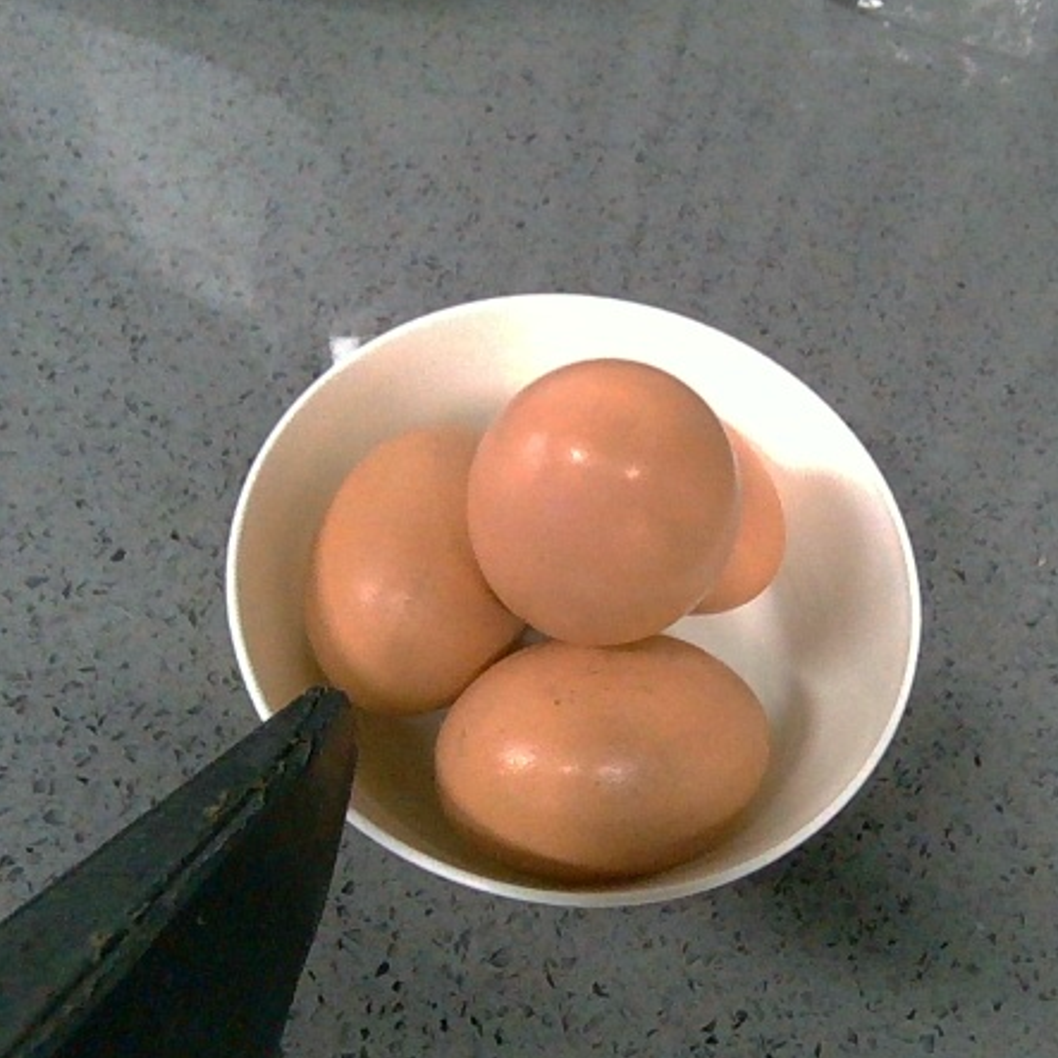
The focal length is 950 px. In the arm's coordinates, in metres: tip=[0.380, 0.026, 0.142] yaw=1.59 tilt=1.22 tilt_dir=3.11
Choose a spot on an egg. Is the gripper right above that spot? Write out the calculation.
Egg: at (591, 763)
Spot straight below the gripper: (648, 866)
Gap right in the image ~ -0.010 m
Gap up in the image ~ 0.013 m
Image right, in the arm's axes = (cos(yaw), sin(yaw)) = (cos(1.59), sin(1.59)) = (-0.019, 1.000)
Image up, in the arm's axes = (-sin(yaw), cos(yaw)) = (-1.000, -0.019)
Move = gap right * image right + gap up * image up = -0.010 * (-0.019, 1.000) + 0.013 * (-1.000, -0.019) = (-0.013, -0.010) m
New position = tip + move = (0.380, 0.026) + (-0.013, -0.010) = (0.367, 0.016) m
Length of the move = sqrt((-0.013)**2 + (-0.010)**2) = 0.016 m
Lined up (within 0.02 m)? 0.016 < 0.02, so yes
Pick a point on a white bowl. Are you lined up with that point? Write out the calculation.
White bowl: at (825, 646)
Spot straight below the gripper: (648, 866)
Gap right in the image ~ 0.036 m
Gap up in the image ~ 0.048 m
Image right, in the arm's axes = (cos(yaw), sin(yaw)) = (cos(1.59), sin(1.59)) = (-0.019, 1.000)
Image up, in the arm's axes = (-sin(yaw), cos(yaw)) = (-1.000, -0.019)
Move = gap right * image right + gap up * image up = 0.036 * (-0.019, 1.000) + 0.048 * (-1.000, -0.019) = (-0.049, 0.035) m
New position = tip + move = (0.380, 0.026) + (-0.049, 0.035) = (0.331, 0.061) m
Length of the move = sqrt((-0.049)**2 + 0.035**2) = 0.060 m
Lined up (within 0.02 m)? 0.060 >= 0.02, so no
